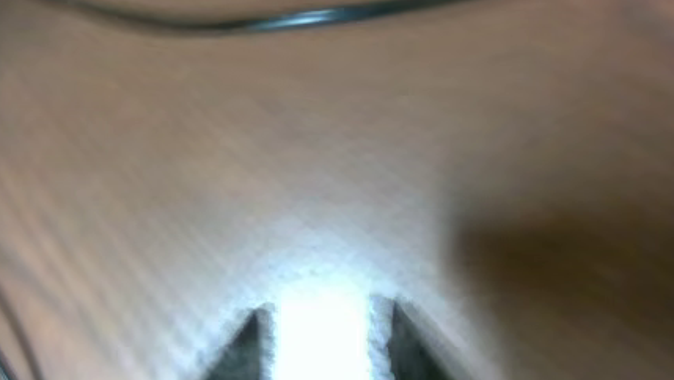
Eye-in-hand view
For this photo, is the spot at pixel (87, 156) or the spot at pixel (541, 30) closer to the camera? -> the spot at pixel (541, 30)
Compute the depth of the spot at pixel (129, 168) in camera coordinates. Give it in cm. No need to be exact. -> 18 cm
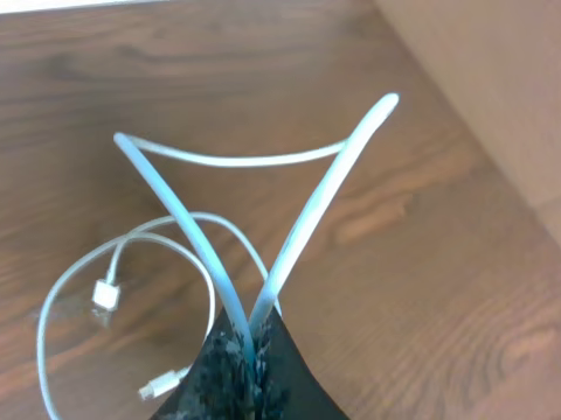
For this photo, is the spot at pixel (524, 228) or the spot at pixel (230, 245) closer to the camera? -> the spot at pixel (230, 245)
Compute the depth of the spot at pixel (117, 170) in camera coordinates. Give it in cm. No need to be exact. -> 33 cm
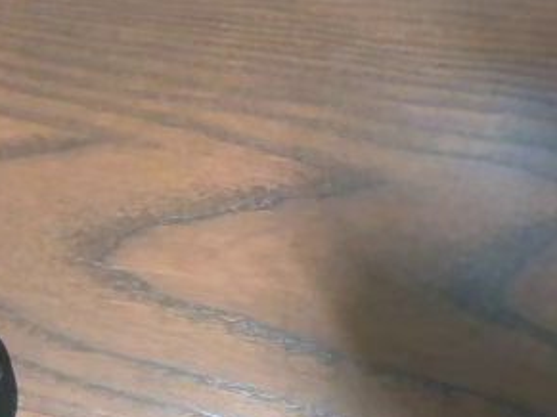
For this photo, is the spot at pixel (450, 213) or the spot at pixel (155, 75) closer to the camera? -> the spot at pixel (450, 213)
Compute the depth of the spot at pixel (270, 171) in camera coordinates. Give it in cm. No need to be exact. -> 23 cm
